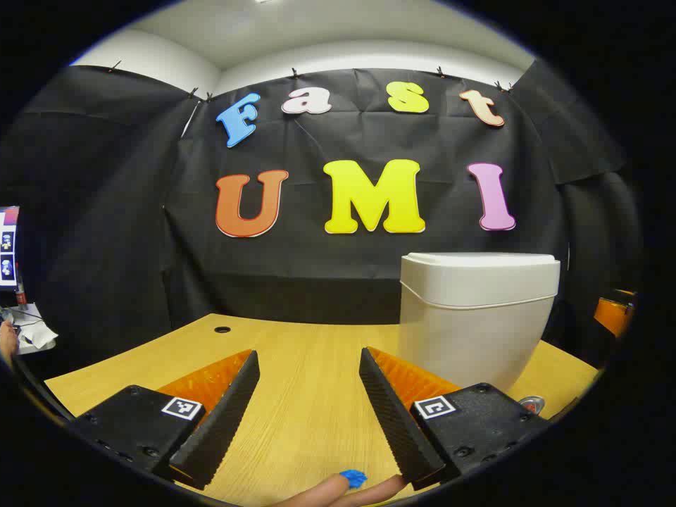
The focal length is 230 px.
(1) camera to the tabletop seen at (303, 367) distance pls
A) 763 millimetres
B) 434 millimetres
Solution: B
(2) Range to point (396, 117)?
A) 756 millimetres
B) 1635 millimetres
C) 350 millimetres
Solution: A
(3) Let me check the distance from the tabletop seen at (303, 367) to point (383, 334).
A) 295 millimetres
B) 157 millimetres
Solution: A
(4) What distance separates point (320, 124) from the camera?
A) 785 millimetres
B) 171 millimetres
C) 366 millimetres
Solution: A
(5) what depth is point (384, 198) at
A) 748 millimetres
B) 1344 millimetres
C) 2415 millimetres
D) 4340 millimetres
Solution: A
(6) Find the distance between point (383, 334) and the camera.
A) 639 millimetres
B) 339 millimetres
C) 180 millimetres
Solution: A
